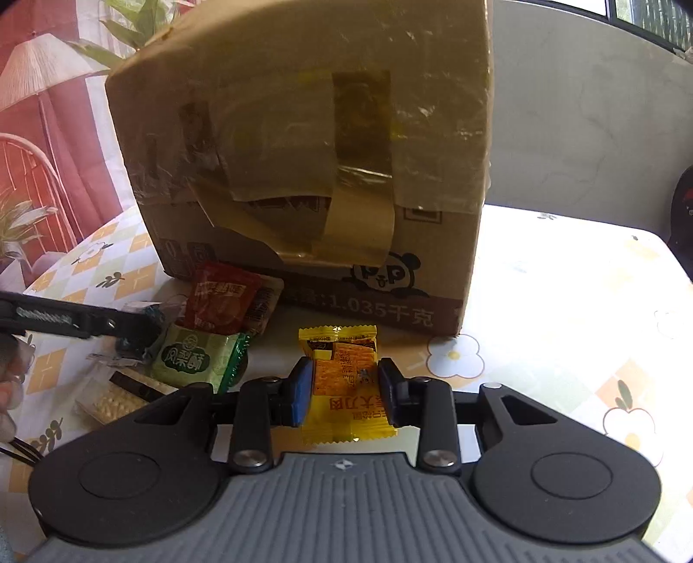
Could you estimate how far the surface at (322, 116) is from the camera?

5.7 in

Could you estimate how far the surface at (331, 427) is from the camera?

5.0 in

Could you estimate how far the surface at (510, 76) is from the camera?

37.5 in

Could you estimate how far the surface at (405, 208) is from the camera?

6.4 in

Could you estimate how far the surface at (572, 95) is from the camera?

35.2 in

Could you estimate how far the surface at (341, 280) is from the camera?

8.3 in

